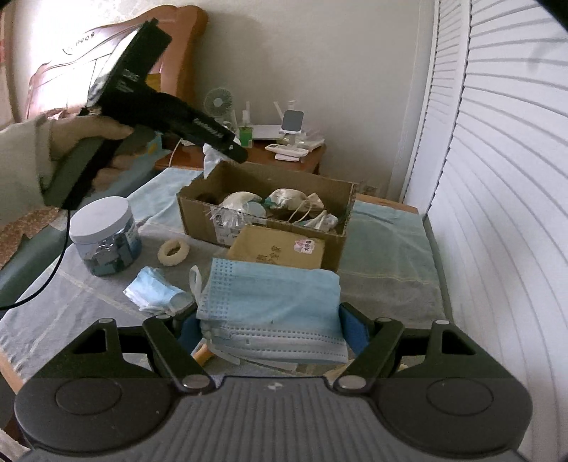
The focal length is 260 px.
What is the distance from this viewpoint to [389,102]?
2.575ft

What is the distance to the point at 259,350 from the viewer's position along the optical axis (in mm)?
109

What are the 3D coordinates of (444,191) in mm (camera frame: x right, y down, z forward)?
(306, -95, 405)

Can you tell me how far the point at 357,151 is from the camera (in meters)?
0.937

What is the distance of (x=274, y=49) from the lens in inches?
31.05

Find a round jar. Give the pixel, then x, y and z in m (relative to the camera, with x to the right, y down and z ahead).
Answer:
(105, 236), at (-0.209, -0.009, 0.276)

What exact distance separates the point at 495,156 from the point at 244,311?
332mm

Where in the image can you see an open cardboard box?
[330, 249]

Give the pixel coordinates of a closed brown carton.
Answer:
(277, 247)

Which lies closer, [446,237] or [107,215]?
[107,215]

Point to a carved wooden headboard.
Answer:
[74,76]

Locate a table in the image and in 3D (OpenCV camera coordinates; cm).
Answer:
[387,281], at (14.0, 4.7, 31.0)

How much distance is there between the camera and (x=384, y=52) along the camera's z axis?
681 mm

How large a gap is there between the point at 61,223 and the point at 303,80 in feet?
3.020

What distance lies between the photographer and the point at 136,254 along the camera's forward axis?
332 millimetres

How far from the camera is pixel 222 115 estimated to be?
0.790 metres

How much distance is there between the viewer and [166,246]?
0.337m

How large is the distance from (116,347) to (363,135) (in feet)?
3.303

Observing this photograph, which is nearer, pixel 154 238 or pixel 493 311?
pixel 493 311

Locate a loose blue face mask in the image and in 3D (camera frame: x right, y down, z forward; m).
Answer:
[156,293], at (-0.121, 0.051, 0.247)

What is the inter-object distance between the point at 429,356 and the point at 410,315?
0.236 metres

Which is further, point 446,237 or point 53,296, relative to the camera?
point 446,237

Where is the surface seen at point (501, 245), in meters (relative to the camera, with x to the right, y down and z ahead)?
(0.234, 0.001, 0.201)
